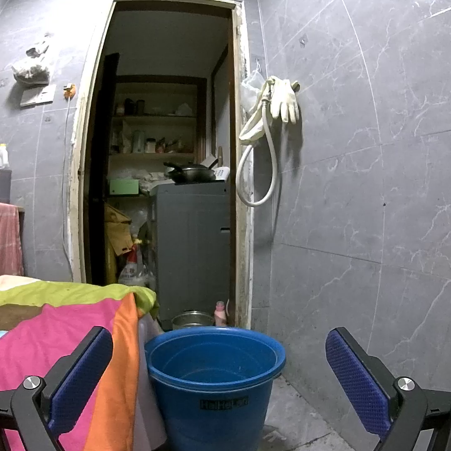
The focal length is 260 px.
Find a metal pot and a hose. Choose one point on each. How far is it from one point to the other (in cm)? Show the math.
Metal pot: at (189, 172), depth ≈ 153.5 cm
Hose: at (265, 101), depth ≈ 85.1 cm
Difference in the image plane ≈ 36.6 cm
Depth difference = 153.5 − 85.1 = 68.4 cm
Straight-line distance = √(difference in the image plane² + depth difference²) = √(36.6² + 68.4²) = 77.6 cm
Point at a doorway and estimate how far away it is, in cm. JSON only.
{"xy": [175, 86], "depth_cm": 207.5}
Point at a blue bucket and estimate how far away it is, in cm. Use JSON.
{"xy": [212, 377], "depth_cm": 56.5}
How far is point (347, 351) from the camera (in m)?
0.089
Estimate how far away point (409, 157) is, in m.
0.409
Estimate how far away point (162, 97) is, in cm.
206.9
